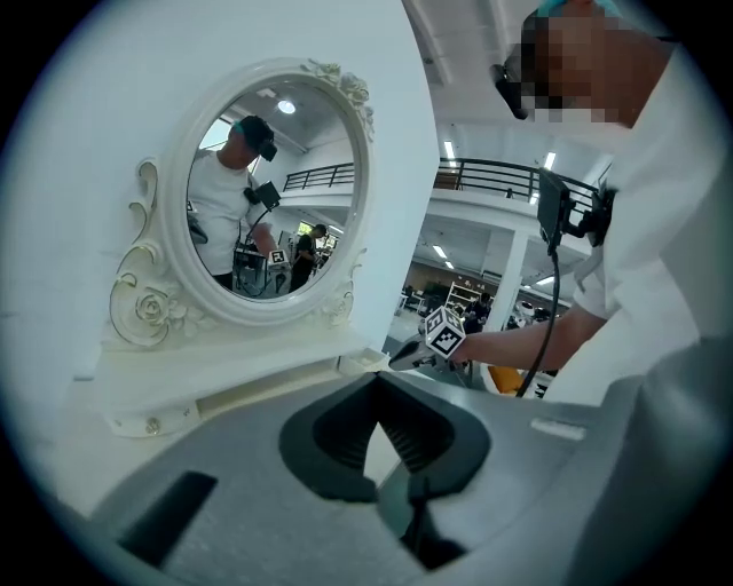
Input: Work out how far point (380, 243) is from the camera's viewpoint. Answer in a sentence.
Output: Along the camera's viewing axis, point (380, 243) is 28.9 inches out.
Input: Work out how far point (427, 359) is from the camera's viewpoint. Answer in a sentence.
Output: Along the camera's viewing axis, point (427, 359) is 14.8 inches out.
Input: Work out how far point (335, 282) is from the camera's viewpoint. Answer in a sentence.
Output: Along the camera's viewing axis, point (335, 282) is 21.6 inches out.
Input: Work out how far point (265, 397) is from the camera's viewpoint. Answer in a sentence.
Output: Along the camera's viewing axis, point (265, 397) is 13.0 inches out.
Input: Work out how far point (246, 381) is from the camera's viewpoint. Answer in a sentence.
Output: Along the camera's viewing axis, point (246, 381) is 10.6 inches out.
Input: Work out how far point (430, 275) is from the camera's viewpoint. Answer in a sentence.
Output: Along the camera's viewing axis, point (430, 275) is 227.6 inches out.
